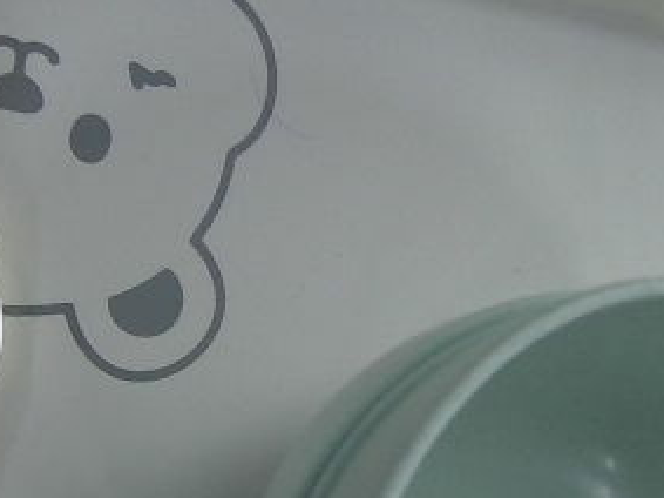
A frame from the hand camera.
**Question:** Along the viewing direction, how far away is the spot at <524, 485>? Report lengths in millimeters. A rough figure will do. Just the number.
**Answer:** 226

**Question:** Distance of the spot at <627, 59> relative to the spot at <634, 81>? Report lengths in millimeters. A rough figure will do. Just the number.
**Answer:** 6

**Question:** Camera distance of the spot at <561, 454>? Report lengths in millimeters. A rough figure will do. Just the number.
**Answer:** 228

